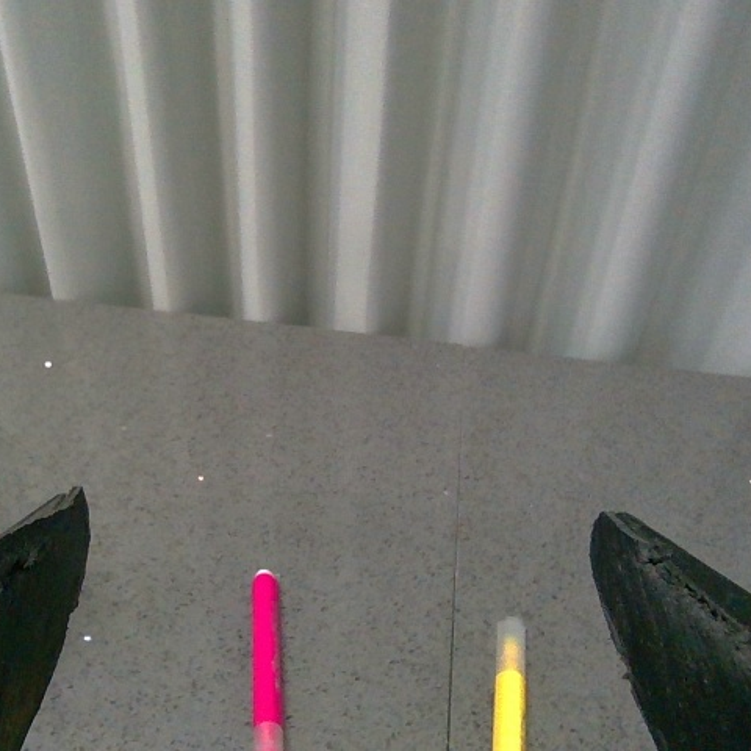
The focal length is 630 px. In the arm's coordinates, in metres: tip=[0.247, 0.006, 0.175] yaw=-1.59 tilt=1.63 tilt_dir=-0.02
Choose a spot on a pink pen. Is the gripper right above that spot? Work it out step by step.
Pink pen: pixel (268, 703)
Where the gripper would land: below the picture
Gap right in the picture ≈ -0.027 m
Gap up in the picture ≈ 0.132 m
Picture right, in the arm's axes = (cos(yaw), sin(yaw)) = (cos(-1.59), sin(-1.59)) = (-0.019, -1.000)
Picture up, in the arm's axes = (-sin(yaw), cos(yaw)) = (1.000, -0.019)
Move = gap right * picture right + gap up * picture up = -0.027 * (-0.019, -1.000) + 0.132 * (1.000, -0.019) = (0.133, 0.024) m
New position = tip + move = (0.247, 0.006) + (0.133, 0.024) = (0.380, 0.030) m
Distance to move = sqrt(0.133^2 + 0.024^2) = 0.135 m
Lined up (within 0.02 m)? 0.135 >= 0.02, so no
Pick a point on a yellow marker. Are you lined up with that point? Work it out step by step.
Yellow marker: pixel (512, 637)
Where the gripper would land: below the picture
Gap right in the picture ≈ 0.112 m
Gap up in the picture ≈ 0.171 m
Picture right, in the arm's axes = (cos(yaw), sin(yaw)) = (cos(-1.59), sin(-1.59)) = (-0.019, -1.000)
Picture up, in the arm's axes = (-sin(yaw), cos(yaw)) = (1.000, -0.019)
Move = gap right * picture right + gap up * picture up = 0.112 * (-0.019, -1.000) + 0.171 * (1.000, -0.019) = (0.169, -0.115) m
New position = tip + move = (0.247, 0.006) + (0.169, -0.115) = (0.416, -0.109) m
Distance to move = sqrt(0.169^2 + (-0.115)^2) = 0.204 m
Lined up (within 0.02 m)? 0.204 >= 0.02, so no
